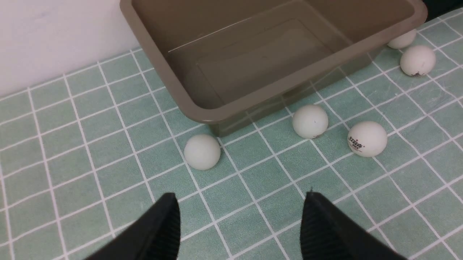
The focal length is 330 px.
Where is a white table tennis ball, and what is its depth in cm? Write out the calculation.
Location: (367, 137)
Opposite edges: (367, 121), (367, 156)
Size in the image = 156 - 121 = 35 px
True size: about 3.9 cm
Distance = focal length * true size / size in the image = 330 * 3.9 / 35 = 36.8 cm
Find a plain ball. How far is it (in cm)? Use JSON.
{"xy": [404, 42], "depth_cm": 43.4}
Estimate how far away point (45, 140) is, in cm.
39.2
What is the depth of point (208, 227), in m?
0.330
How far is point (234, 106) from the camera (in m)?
0.303
